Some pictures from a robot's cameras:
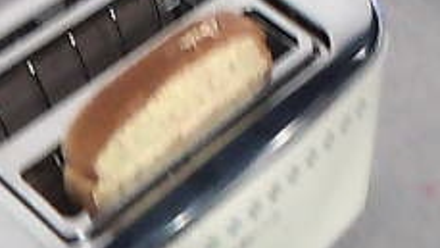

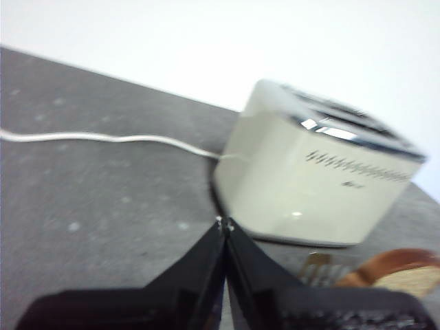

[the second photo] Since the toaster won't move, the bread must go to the left in the image to meet it.
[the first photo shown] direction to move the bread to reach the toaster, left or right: right
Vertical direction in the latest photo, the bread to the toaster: up.
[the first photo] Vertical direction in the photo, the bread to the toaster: down.
